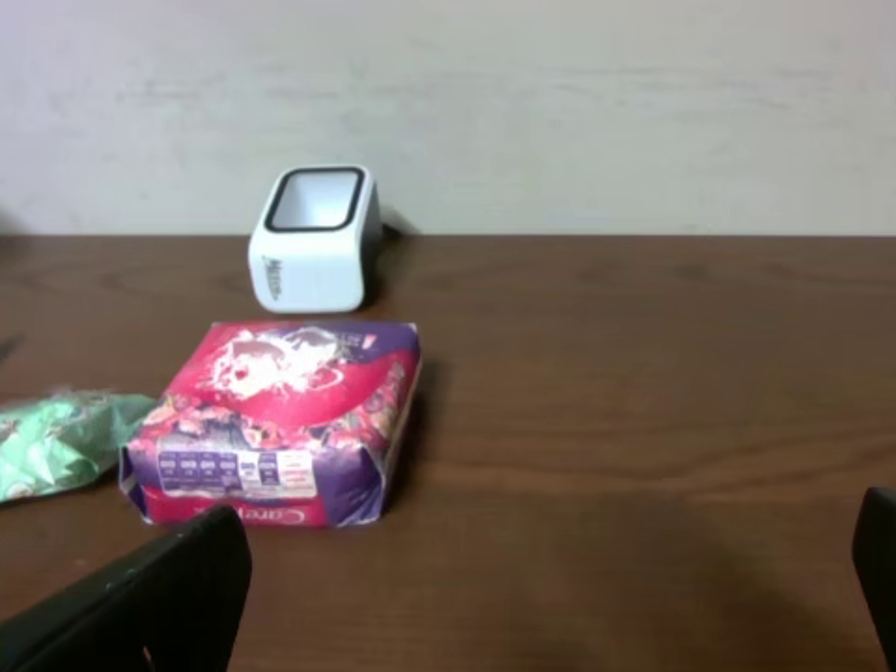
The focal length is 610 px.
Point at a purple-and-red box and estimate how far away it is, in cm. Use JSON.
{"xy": [279, 426], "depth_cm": 28.4}
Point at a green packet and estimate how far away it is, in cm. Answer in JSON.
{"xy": [30, 448], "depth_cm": 30.5}
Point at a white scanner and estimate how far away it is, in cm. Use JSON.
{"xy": [314, 238], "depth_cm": 45.8}
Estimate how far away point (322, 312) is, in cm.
48.2
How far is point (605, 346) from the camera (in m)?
0.432
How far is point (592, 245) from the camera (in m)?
0.576
